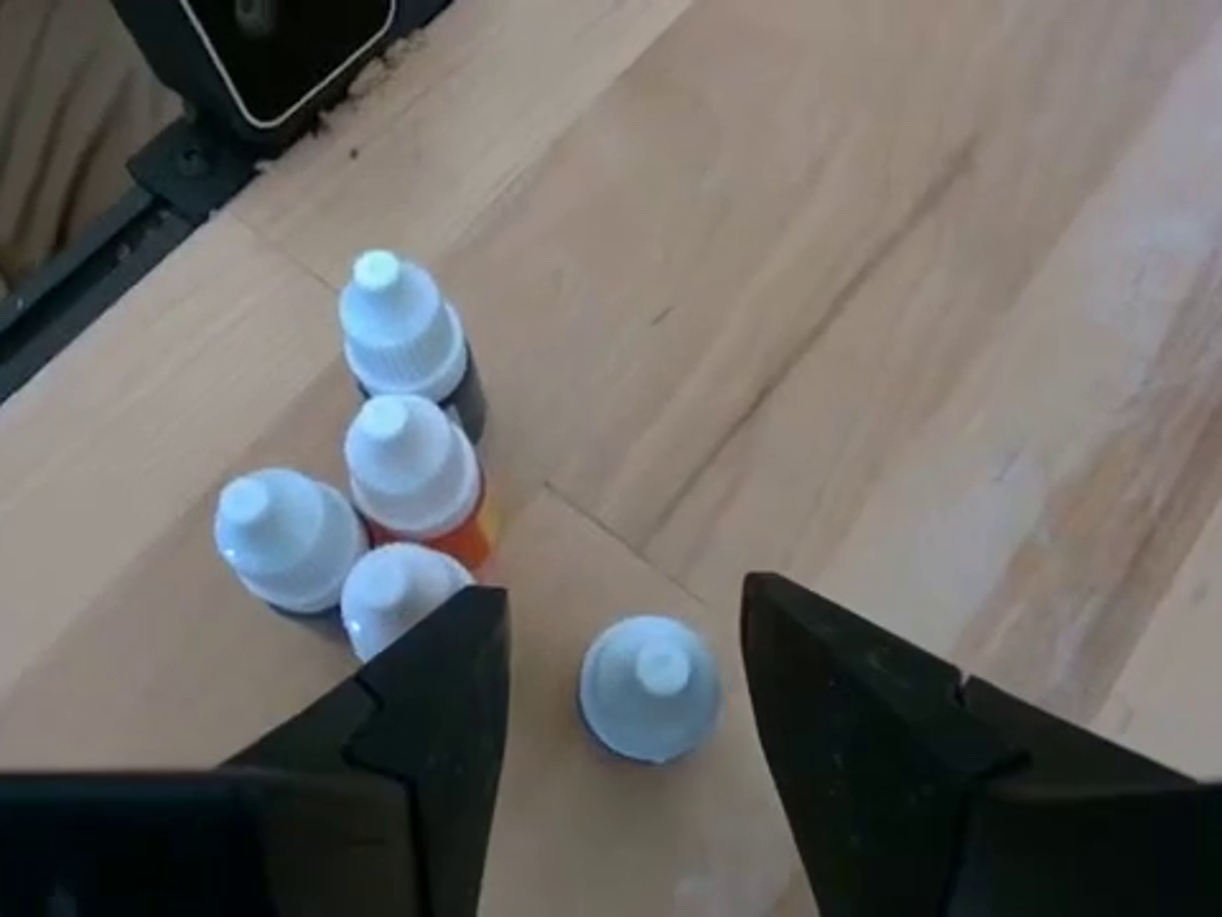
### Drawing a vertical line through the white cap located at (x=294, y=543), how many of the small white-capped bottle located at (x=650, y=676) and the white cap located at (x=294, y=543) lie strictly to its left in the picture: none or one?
none

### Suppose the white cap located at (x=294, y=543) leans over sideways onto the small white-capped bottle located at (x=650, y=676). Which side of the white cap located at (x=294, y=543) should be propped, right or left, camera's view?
right

